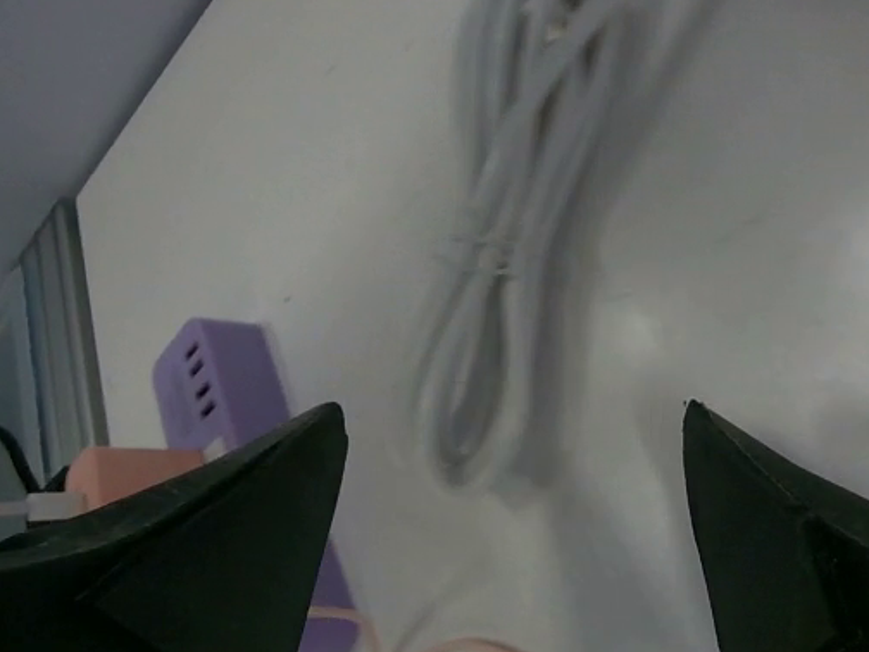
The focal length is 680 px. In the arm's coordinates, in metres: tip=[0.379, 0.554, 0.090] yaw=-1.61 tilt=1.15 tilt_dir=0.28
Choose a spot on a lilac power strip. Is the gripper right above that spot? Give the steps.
Lilac power strip: at (216, 378)
Spot straight below the gripper: (648, 431)
Error right in the image: about -0.187 m
Error up in the image: about 0.025 m
Image right, in the arm's axes = (cos(yaw), sin(yaw)) = (cos(-1.61), sin(-1.61)) = (-0.039, -0.999)
Image up, in the arm's axes = (-sin(yaw), cos(yaw)) = (0.999, -0.039)
Move = error right * image right + error up * image up = -0.187 * (-0.039, -0.999) + 0.025 * (0.999, -0.039) = (0.032, 0.186) m
Goal = tip + move = (0.379, 0.554) + (0.032, 0.186) = (0.411, 0.740) m
Distance to move = sqrt(0.032^2 + 0.186^2) = 0.189 m
Lined up (within 0.02 m)? 0.189 >= 0.02, so no
